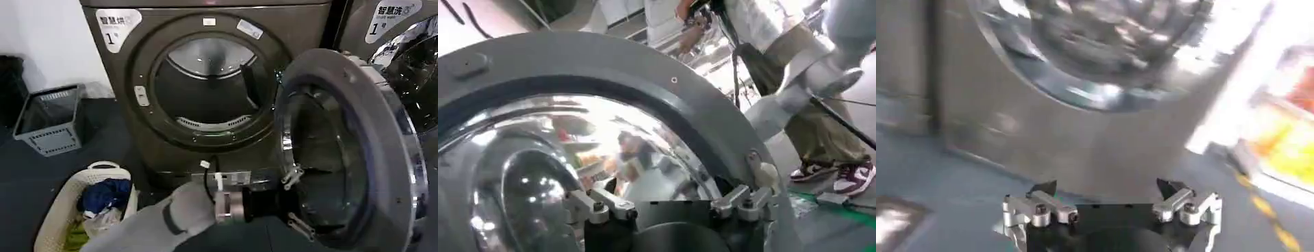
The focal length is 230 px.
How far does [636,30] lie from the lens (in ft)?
19.466

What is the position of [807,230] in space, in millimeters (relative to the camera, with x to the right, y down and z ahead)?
(647, 440, 965)

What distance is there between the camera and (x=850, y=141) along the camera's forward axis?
1.205 metres

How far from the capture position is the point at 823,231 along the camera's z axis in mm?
920

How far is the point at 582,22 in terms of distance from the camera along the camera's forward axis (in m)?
4.883

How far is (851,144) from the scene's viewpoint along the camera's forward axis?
47.35 inches

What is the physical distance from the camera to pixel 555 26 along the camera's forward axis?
4889 millimetres

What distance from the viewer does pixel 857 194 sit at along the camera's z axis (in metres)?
1.006

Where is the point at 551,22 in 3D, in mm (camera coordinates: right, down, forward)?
(-2311, -2315, 4904)

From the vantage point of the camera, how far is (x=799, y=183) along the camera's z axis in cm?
137.6

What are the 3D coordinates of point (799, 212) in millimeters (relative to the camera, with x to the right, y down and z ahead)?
(700, 415, 1104)

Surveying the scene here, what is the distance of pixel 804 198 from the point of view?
120.5 cm
